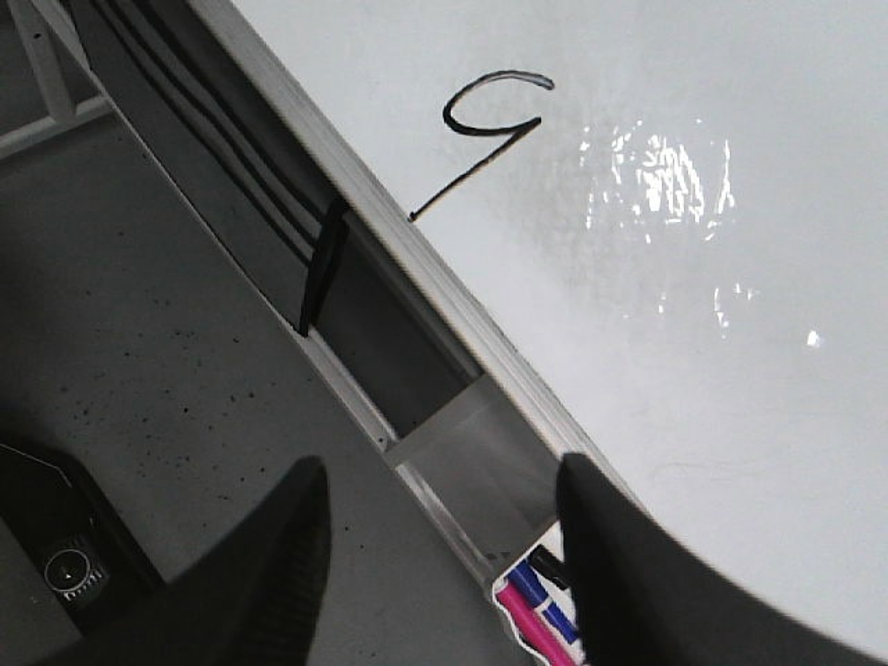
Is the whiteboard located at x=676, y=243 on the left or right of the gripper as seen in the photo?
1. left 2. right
2.
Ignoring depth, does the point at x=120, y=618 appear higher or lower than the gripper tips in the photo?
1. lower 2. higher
1.
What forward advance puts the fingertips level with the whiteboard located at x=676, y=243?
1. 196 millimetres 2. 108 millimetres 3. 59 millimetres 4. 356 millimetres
1.
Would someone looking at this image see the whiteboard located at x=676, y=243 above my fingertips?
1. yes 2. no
1.
